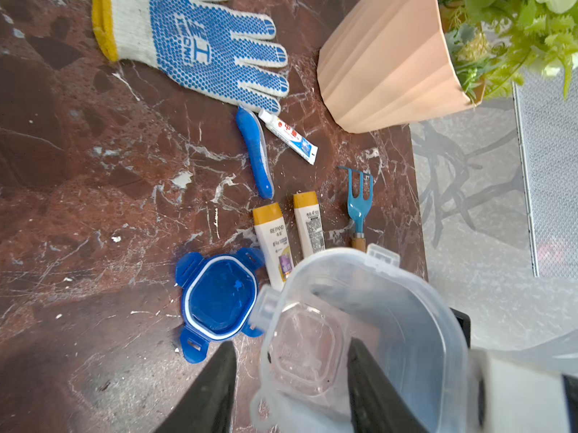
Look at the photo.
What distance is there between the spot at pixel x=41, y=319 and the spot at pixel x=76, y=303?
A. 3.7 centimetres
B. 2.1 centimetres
B.
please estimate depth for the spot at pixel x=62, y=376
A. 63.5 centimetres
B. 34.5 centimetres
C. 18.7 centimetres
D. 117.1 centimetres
C.
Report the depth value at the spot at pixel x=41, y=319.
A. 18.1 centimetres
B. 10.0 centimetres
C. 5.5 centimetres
A.
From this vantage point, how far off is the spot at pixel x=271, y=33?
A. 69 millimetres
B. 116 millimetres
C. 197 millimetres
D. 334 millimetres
D.
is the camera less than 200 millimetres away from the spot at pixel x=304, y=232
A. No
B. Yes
A.
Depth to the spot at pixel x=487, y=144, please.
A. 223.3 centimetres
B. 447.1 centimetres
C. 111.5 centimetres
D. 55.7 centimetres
D.
